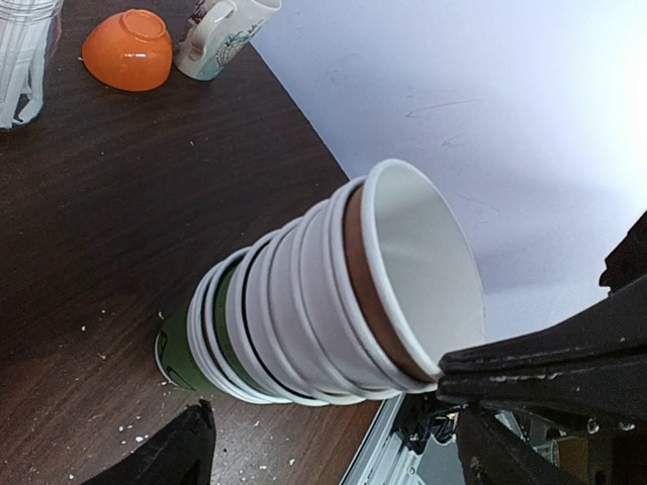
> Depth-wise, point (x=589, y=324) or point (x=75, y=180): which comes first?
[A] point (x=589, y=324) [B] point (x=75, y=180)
[A]
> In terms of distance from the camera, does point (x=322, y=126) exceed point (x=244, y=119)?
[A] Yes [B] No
[A]
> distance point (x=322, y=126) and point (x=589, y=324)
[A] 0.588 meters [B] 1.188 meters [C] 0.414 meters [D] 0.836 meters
[A]
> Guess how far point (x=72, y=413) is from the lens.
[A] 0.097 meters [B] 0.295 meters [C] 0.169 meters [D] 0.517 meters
[C]
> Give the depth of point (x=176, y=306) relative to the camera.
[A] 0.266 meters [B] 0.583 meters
[A]
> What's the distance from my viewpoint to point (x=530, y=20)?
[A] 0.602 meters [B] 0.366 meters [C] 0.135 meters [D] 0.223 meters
[B]
